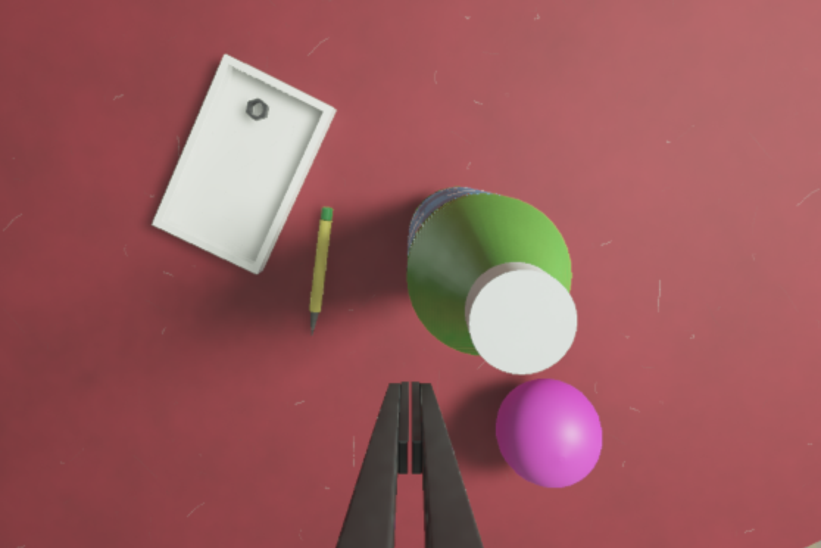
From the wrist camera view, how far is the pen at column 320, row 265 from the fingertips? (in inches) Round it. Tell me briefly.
Estimated at 9 inches.
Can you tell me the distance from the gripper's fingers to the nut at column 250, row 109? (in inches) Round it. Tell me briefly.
Approximately 10 inches.
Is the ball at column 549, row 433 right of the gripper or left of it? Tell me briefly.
Confirmed: right.
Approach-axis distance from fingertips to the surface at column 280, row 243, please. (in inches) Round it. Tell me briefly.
Close to 9 inches.
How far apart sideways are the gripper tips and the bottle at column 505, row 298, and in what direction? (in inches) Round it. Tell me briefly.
1 inch right, approximately.
